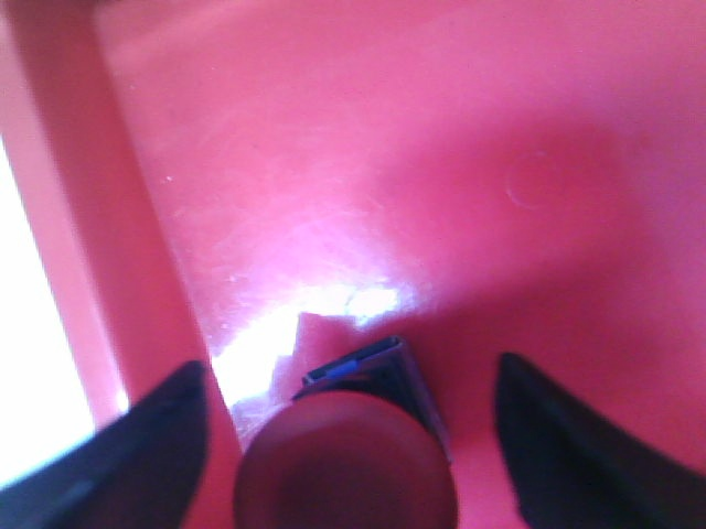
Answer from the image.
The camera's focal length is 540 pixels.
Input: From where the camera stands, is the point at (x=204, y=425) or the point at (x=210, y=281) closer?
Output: In the comparison between the point at (x=204, y=425) and the point at (x=210, y=281), the closer to the camera is the point at (x=204, y=425).
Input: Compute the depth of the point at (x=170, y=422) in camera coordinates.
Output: The point at (x=170, y=422) has a depth from the camera of 91 mm.
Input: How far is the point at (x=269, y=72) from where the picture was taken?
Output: Along the camera's viewing axis, the point at (x=269, y=72) is 176 mm out.
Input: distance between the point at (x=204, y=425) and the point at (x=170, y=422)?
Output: Measured in 3D, the distance from the point at (x=204, y=425) to the point at (x=170, y=422) is 17 mm.
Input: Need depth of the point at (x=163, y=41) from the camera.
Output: The distance from the camera to the point at (x=163, y=41) is 180 mm.
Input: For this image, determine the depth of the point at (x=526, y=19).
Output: The image puts the point at (x=526, y=19) at a depth of 162 mm.
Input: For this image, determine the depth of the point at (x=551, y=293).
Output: From where the picture was taken, the point at (x=551, y=293) is about 159 mm away.
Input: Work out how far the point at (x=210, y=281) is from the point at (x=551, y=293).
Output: Straight-line distance, the point at (x=210, y=281) to the point at (x=551, y=293): 105 mm.
